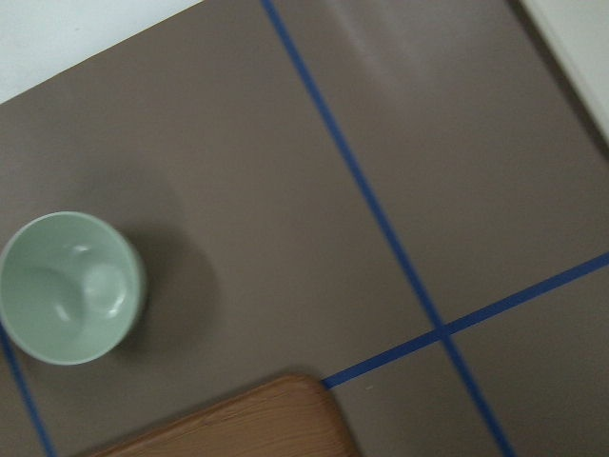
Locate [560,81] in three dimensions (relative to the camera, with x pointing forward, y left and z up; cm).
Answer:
(40.9, -23.7, 13.9)

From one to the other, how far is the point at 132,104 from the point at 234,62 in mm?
114

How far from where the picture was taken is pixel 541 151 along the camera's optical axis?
0.406m

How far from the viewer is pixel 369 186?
1.381 ft

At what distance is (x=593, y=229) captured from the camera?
0.395m

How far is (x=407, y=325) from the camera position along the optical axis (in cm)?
40.4

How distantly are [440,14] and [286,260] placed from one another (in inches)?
11.05

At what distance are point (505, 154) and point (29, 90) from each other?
49.1cm

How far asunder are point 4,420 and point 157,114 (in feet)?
1.124

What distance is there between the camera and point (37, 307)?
411 mm

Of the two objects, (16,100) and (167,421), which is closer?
(167,421)

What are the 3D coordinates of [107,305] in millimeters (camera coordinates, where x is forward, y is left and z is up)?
(433, 194, -72)

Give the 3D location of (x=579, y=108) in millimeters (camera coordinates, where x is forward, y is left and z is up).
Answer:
(405, -252, 113)

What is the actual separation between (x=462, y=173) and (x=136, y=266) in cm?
30.9

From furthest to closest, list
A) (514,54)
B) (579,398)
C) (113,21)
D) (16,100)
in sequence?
(113,21) > (16,100) > (514,54) > (579,398)

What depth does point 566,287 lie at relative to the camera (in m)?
0.393

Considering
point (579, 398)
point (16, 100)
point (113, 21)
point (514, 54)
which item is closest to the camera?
point (579, 398)

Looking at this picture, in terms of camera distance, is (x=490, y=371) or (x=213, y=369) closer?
(x=490, y=371)

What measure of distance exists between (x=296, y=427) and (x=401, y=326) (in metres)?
0.130

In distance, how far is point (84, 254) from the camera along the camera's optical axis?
43.0 cm

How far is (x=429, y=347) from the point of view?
39.9cm

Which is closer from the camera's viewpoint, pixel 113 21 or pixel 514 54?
pixel 514 54

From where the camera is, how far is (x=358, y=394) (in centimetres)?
40.2
